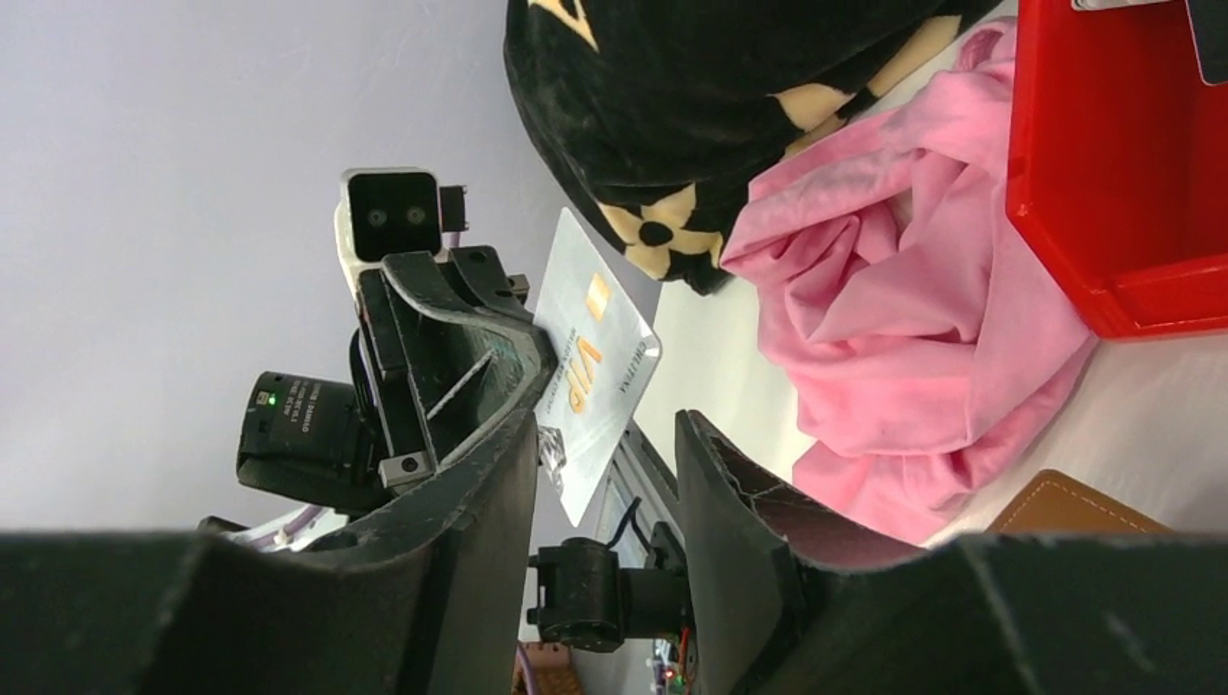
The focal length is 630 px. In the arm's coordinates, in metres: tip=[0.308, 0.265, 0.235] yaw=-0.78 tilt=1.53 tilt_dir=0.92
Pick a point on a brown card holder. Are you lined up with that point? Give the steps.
Brown card holder: pixel (1059, 506)
Spot straight below the gripper: (632, 424)
Offset right in the image ≈ -0.021 m (as if seen from straight overhead; perspective puts the point's pixel right of the landing spot)
Offset up in the image ≈ 0.003 m
Image right, in the arm's axes = (cos(yaw), sin(yaw)) = (cos(-0.78), sin(-0.78)) = (0.711, -0.703)
Image up, in the arm's axes = (-sin(yaw), cos(yaw)) = (0.703, 0.711)
Move = offset right × image right + offset up × image up = -0.021 × (0.711, -0.703) + 0.003 × (0.703, 0.711) = (-0.013, 0.017) m
Goal = tip + move = (0.308, 0.265) + (-0.013, 0.017) = (0.295, 0.282) m
Distance to move = √((-0.013)² + 0.017²) = 0.021 m
Lined up (within 0.02 m)? 0.021 ≥ 0.02, so no
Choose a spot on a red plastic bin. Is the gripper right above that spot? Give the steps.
Red plastic bin: pixel (1118, 123)
Spot straight below the gripper: (632, 424)
Offset right in the image ≈ 0.047 m
Offset up in the image ≈ 0.126 m
Image right, in the arm's axes = (cos(yaw), sin(yaw)) = (cos(-0.78), sin(-0.78)) = (0.711, -0.703)
Image up, in the arm's axes = (-sin(yaw), cos(yaw)) = (0.703, 0.711)
Move = offset right × image right + offset up × image up = 0.047 × (0.711, -0.703) + 0.126 × (0.703, 0.711) = (0.122, 0.057) m
Goal = tip + move = (0.308, 0.265) + (0.122, 0.057) = (0.430, 0.322) m
Distance to move = √(0.122² + 0.057²) = 0.135 m
Lined up (within 0.02 m)? 0.135 ≥ 0.02, so no
